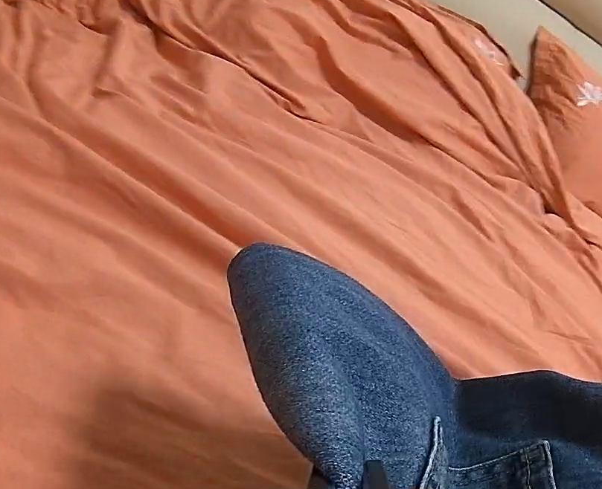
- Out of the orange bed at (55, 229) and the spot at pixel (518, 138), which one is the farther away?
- the spot at pixel (518, 138)
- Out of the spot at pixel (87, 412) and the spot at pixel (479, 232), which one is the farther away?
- the spot at pixel (479, 232)
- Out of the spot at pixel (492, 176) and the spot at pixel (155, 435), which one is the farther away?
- the spot at pixel (492, 176)
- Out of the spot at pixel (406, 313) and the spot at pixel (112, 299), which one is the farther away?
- the spot at pixel (406, 313)
